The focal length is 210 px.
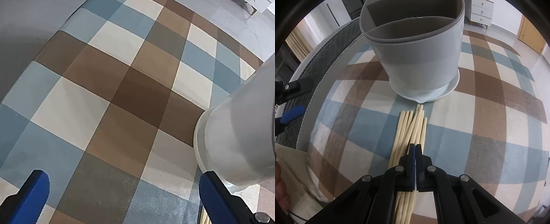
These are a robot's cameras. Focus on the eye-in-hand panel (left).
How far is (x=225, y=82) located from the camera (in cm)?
33.5

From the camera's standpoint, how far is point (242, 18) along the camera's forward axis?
1.443 m

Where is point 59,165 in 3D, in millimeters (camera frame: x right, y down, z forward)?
(-71, 49, 183)

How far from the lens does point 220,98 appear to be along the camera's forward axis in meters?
0.310

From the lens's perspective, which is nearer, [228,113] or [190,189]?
[228,113]

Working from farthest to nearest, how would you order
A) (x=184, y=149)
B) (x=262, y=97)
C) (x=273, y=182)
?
(x=273, y=182) > (x=184, y=149) > (x=262, y=97)

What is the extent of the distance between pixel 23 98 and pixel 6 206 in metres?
0.148

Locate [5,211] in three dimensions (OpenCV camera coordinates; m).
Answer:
(-0.053, 0.040, 0.068)

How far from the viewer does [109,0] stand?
0.320 m

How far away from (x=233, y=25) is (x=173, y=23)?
118.5 cm

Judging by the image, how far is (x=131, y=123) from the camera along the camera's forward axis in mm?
232

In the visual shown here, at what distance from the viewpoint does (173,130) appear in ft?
0.815

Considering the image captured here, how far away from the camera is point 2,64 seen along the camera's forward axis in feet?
1.807

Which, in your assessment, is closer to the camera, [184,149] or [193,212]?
[193,212]

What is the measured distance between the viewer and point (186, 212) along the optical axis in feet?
0.683

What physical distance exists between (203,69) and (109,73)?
15.7 centimetres

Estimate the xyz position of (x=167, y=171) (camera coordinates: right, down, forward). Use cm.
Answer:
(3.3, 6.4, 22.2)

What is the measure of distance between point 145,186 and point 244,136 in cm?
10.7

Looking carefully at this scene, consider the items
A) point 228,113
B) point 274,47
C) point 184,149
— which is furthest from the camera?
point 274,47

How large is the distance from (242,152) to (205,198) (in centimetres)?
9.2

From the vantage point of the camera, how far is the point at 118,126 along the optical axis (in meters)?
0.224

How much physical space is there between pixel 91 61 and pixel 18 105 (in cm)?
10.2

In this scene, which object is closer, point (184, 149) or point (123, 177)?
point (123, 177)
